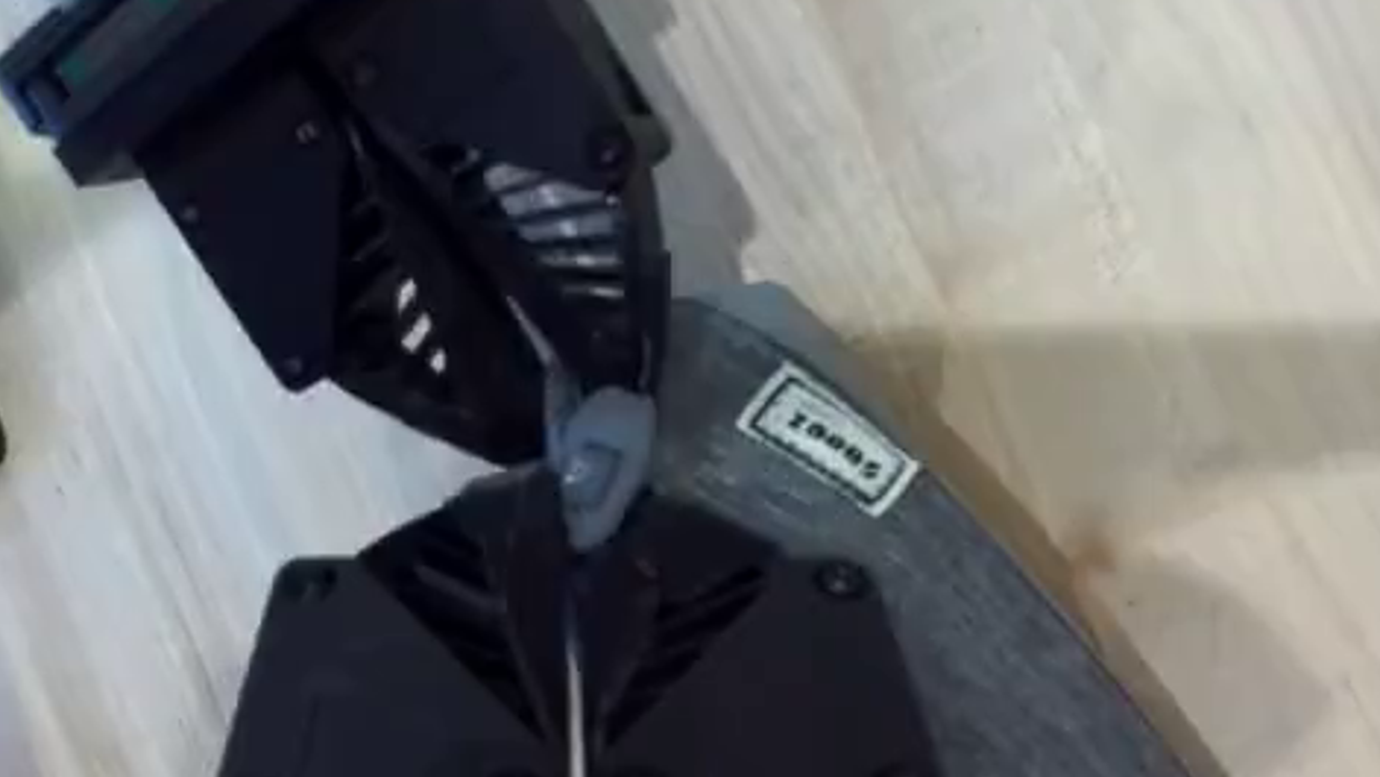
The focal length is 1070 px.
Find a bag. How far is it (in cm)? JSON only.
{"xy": [994, 614], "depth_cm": 21.7}
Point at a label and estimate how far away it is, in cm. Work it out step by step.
Position in the image: (830, 438)
Opposite edges: (758, 390), (907, 489)
Size in pixels = √((907 - 758)² + (489 - 390)²) = 179 px
True size ≈ 3.8 cm
Depth = focal length × true size / size in pixels = 1070 × 3.8 / 179 = 22.7 cm
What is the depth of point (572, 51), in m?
0.182
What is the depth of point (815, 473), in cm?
22.6
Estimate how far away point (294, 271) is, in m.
0.206
